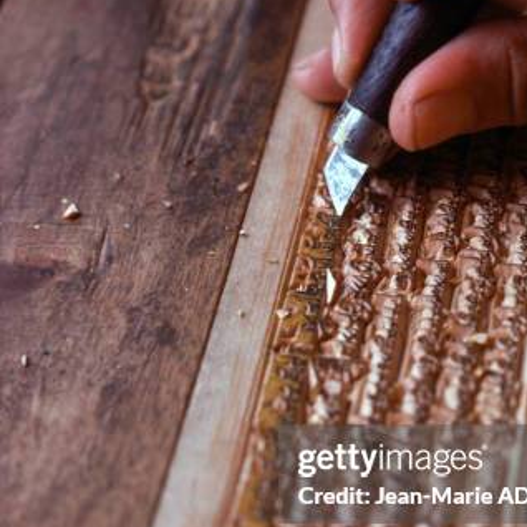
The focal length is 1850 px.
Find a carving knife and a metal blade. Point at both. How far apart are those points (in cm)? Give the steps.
Carving knife: at (385, 82), depth ≈ 35.6 cm
Metal blade: at (342, 178), depth ≈ 36.3 cm
Offset across the image ≈ 2.0 cm
Depth offset = 36.3 - 35.6 = 0.7 cm
Straight-line distance = sqrt(offset across the image^2 + depth offset^2) = sqrt(2.0^2 + 0.7^2) = 2.1 cm
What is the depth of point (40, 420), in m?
0.336
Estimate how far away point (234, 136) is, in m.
0.379
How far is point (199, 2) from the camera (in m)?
0.411
